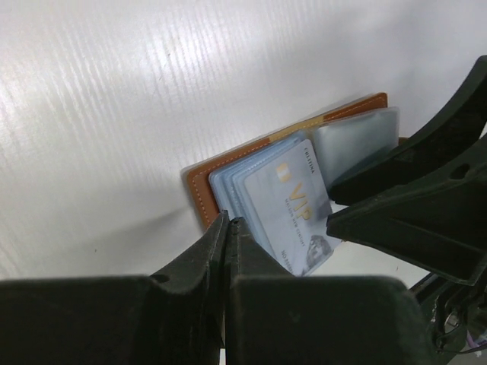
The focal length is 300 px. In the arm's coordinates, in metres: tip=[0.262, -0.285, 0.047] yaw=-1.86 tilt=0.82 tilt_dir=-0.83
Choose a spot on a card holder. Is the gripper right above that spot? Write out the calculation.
Card holder: at (196, 178)
Going straight down, the gripper lands at: (211, 210)
Error right in the image ≈ -0.008 m
Error up in the image ≈ 0.020 m
Image right, in the arm's axes = (cos(yaw), sin(yaw)) = (cos(-1.86), sin(-1.86)) = (-0.285, -0.958)
Image up, in the arm's axes = (-sin(yaw), cos(yaw)) = (0.958, -0.285)
Move = error right × image right + error up × image up = -0.008 × (-0.285, -0.958) + 0.020 × (0.958, -0.285) = (0.021, 0.002) m
New position = tip + move = (0.262, -0.285) + (0.021, 0.002) = (0.283, -0.283) m
Distance to move = √(0.021² + 0.002²) = 0.021 m
Lined up (within 0.02 m)? 0.021 ≥ 0.02, so no
